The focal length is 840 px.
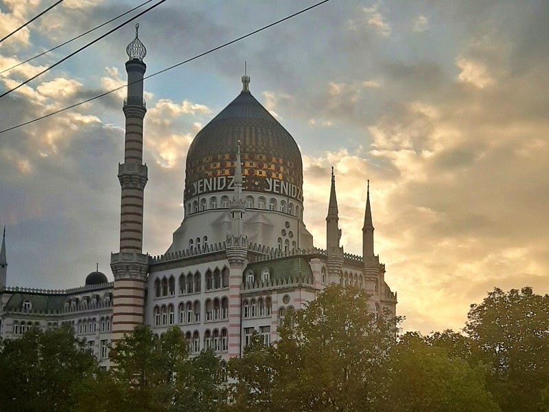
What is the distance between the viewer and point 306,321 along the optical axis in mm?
42438

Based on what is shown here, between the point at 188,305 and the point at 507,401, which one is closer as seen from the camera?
the point at 507,401

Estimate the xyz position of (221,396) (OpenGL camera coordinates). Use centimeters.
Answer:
(-303, -1084, -4778)

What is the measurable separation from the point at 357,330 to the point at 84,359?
22.3 meters

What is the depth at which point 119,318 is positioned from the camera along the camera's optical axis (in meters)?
77.6

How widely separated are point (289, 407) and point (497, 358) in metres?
20.6

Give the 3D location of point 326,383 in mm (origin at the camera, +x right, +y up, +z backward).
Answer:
(2428, -8314, -39344)

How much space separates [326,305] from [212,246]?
34.1 m

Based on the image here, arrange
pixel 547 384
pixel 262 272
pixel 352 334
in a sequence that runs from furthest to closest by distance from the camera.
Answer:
pixel 262 272 > pixel 547 384 > pixel 352 334

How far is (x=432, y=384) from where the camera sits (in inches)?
1630

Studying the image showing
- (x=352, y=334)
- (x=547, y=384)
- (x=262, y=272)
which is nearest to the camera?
(x=352, y=334)

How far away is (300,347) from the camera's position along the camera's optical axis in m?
41.6

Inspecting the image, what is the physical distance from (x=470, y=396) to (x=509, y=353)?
9505mm

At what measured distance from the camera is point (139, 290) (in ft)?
259

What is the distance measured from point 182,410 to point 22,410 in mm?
13315

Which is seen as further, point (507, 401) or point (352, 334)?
point (507, 401)

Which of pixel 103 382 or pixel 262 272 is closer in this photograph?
pixel 103 382

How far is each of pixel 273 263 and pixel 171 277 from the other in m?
12.0

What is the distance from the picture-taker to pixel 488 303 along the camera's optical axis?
5691 cm

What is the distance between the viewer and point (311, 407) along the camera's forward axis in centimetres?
4044

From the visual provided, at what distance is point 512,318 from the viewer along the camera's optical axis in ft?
181

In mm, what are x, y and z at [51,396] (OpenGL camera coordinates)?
(-14353, -12236, -53938)

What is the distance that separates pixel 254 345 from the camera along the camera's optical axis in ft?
147
